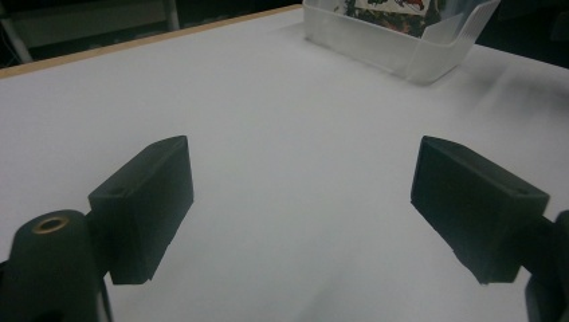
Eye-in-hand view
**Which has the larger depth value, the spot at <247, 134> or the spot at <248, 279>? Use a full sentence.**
Between the spot at <247, 134> and the spot at <248, 279>, the one lying at greater depth is the spot at <247, 134>.

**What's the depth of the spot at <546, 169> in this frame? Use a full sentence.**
Along the camera's viewing axis, the spot at <546, 169> is 261 mm out.

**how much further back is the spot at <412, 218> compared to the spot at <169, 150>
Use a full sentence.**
The offset in depth of the spot at <412, 218> relative to the spot at <169, 150> is 123 mm.

